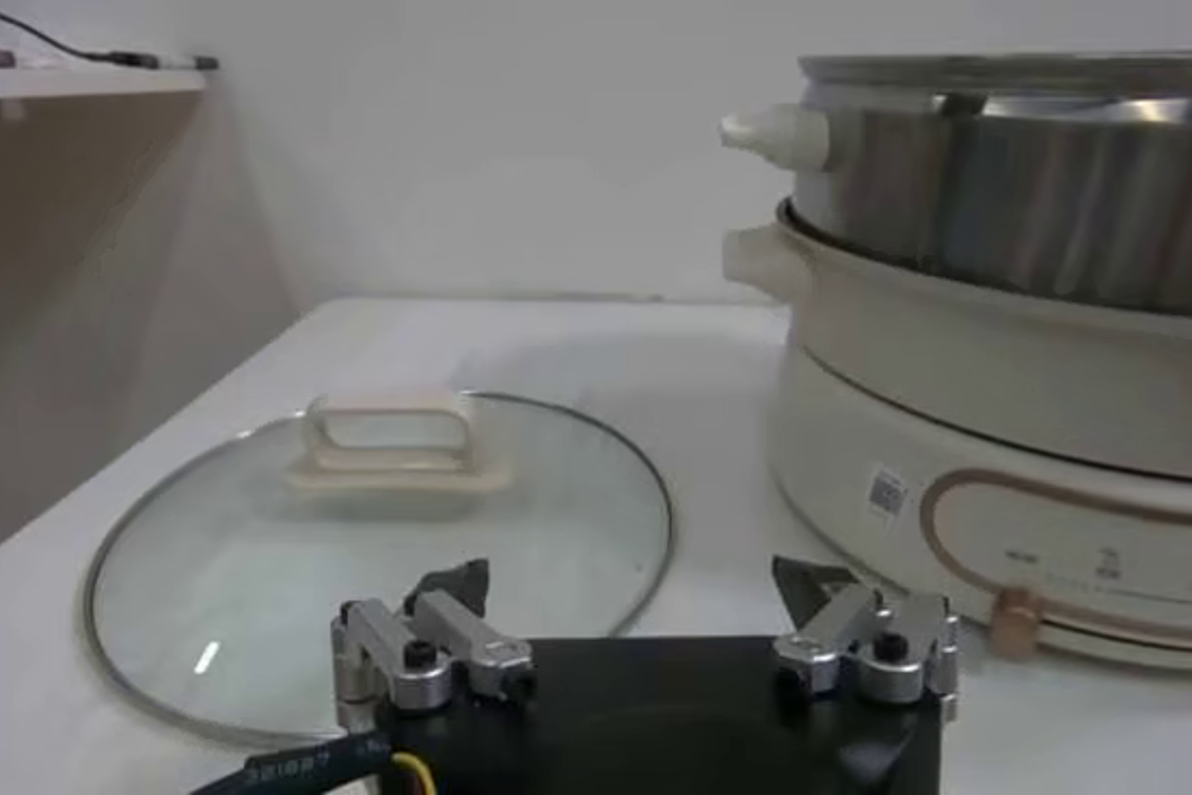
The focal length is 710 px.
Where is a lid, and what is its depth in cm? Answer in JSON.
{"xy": [204, 588], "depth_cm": 32.5}
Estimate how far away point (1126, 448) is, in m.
0.239
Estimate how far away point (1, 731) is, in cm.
25.7
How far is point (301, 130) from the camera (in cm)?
66.0
